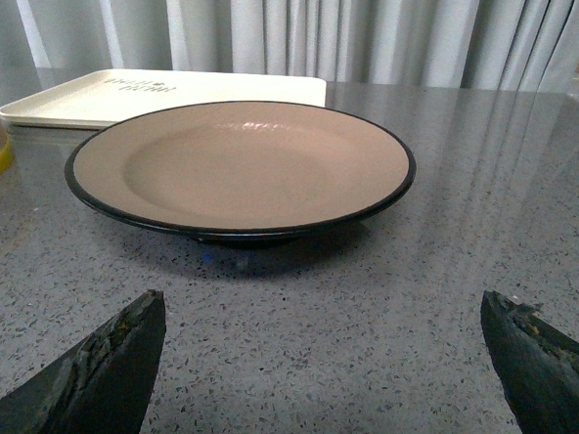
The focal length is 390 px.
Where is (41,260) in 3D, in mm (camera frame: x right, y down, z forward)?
(-149, 26, 230)

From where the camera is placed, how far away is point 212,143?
325 mm

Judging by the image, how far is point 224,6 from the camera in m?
0.660

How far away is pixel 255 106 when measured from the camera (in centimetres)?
34.1

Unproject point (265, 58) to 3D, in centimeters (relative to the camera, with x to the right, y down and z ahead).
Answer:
(-4.2, -28.0, 68.1)

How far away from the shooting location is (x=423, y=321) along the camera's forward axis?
196 millimetres

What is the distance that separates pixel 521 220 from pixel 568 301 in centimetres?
8.8

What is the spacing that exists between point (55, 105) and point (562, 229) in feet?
1.936

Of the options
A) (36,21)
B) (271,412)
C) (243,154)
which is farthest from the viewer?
(36,21)

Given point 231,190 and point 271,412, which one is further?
point 231,190

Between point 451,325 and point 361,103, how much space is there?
1.419 ft

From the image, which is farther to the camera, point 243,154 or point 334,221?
point 243,154

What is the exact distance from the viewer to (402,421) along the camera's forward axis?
0.150 metres

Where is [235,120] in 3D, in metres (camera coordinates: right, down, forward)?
(-0.048, -0.084, 0.339)

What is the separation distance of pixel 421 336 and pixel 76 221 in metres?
0.233

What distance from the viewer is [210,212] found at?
26.0cm

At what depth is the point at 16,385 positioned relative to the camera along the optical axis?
158mm

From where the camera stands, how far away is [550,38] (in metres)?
0.609

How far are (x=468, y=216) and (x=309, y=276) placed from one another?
0.465ft

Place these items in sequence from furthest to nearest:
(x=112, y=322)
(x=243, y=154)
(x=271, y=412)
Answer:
(x=243, y=154), (x=271, y=412), (x=112, y=322)

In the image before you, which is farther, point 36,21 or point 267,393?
point 36,21

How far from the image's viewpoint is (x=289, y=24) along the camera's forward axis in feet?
2.097

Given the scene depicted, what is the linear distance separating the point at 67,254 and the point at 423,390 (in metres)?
0.211
